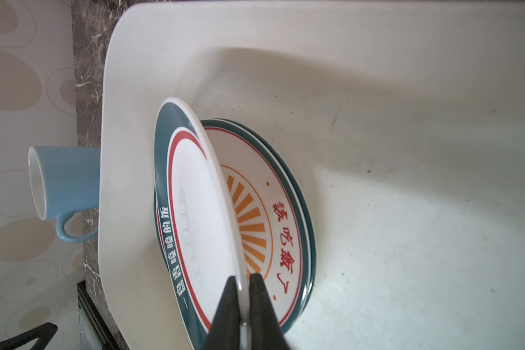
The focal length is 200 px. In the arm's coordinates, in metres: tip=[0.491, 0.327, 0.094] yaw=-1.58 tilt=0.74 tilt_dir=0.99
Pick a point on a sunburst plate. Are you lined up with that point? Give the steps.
Sunburst plate: pixel (256, 218)
Spot straight below the gripper: (284, 249)
Gap right in the image ≈ -0.023 m
Gap up in the image ≈ 0.016 m
Image right, in the arm's axes = (cos(yaw), sin(yaw)) = (cos(-1.58), sin(-1.58)) = (-0.009, -1.000)
Image up, in the arm's axes = (-sin(yaw), cos(yaw)) = (1.000, -0.009)
Move = gap right * image right + gap up * image up = -0.023 * (-0.009, -1.000) + 0.016 * (1.000, -0.009) = (0.016, 0.023) m
Goal = tip + move = (0.491, 0.327) + (0.016, 0.023) = (0.507, 0.350) m
Length of the move = sqrt(0.016^2 + 0.023^2) = 0.028 m
Lined up (within 0.02 m)? 0.028 >= 0.02, so no
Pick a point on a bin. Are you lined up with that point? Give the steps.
Bin: pixel (390, 181)
Spot straight below the gripper: (284, 249)
Gap right in the image ≈ 0.054 m
Gap up in the image ≈ 0.044 m
Image right, in the arm's axes = (cos(yaw), sin(yaw)) = (cos(-1.58), sin(-1.58)) = (-0.009, -1.000)
Image up, in the arm's axes = (-sin(yaw), cos(yaw)) = (1.000, -0.009)
Move = gap right * image right + gap up * image up = 0.054 * (-0.009, -1.000) + 0.044 * (1.000, -0.009) = (0.044, -0.054) m
Goal = tip + move = (0.491, 0.327) + (0.044, -0.054) = (0.535, 0.273) m
Length of the move = sqrt(0.044^2 + (-0.054)^2) = 0.070 m
Lined up (within 0.02 m)? 0.070 >= 0.02, so no
